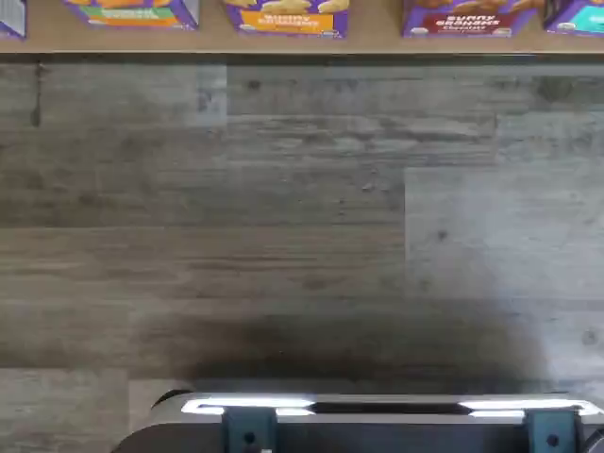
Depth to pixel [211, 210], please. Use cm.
~80.0 cm.
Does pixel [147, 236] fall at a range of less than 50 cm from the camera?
No.
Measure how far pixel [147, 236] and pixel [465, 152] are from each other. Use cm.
~45.9 cm.
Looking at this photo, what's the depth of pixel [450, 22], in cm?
~66.0 cm.
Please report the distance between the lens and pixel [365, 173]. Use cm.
~79.3 cm.
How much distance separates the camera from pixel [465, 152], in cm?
~78.9 cm.
